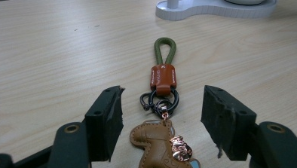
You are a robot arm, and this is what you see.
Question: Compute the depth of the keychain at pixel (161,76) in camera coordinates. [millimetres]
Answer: 160 millimetres.

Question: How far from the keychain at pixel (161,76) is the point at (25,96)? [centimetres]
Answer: Looks like 13 centimetres.

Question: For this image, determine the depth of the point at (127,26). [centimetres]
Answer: I'd say 26 centimetres.

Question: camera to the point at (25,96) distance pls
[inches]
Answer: The camera is 6 inches from the point at (25,96).

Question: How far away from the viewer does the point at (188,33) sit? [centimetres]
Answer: About 25 centimetres.

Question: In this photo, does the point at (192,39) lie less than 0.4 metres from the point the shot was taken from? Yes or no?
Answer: Yes.

